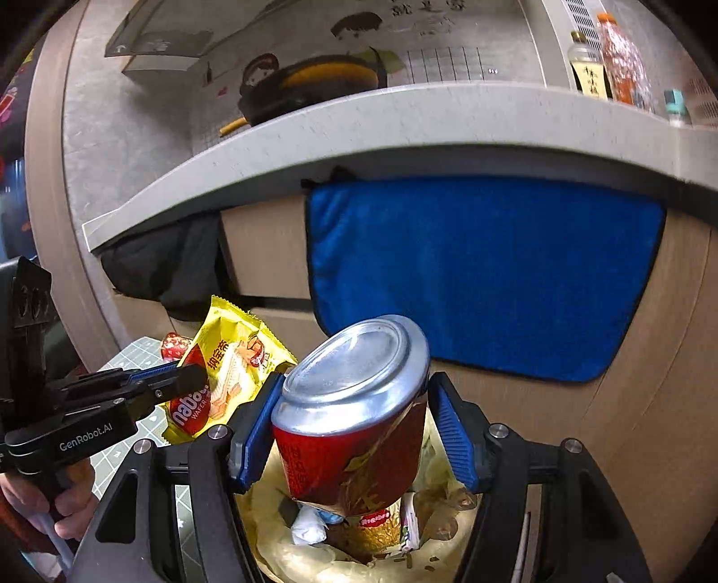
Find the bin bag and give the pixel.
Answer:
[314, 561]

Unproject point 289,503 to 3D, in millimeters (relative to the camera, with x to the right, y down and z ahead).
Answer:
(-72, 213, 232)

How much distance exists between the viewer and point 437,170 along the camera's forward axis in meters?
0.219

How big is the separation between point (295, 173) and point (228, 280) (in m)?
0.190

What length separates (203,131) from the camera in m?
0.894

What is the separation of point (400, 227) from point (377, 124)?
3.83 inches

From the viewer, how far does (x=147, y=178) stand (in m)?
0.787

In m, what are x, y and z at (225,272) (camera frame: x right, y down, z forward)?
(-0.190, -0.045, 0.362)

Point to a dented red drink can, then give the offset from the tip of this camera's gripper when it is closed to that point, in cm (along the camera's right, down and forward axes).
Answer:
[355,426], offset (-0.2, 0.3, -4.7)

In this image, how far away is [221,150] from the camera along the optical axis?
9.97 inches

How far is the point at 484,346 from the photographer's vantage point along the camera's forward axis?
269 millimetres

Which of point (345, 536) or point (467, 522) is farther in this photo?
point (345, 536)

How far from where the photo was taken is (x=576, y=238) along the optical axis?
0.600ft

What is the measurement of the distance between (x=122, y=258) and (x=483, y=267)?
2.481ft

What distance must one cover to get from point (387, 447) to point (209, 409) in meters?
0.129

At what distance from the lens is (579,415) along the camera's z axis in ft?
0.845

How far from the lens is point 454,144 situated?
0.594 feet

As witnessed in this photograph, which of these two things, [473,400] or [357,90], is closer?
[473,400]

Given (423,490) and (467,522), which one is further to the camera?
(423,490)
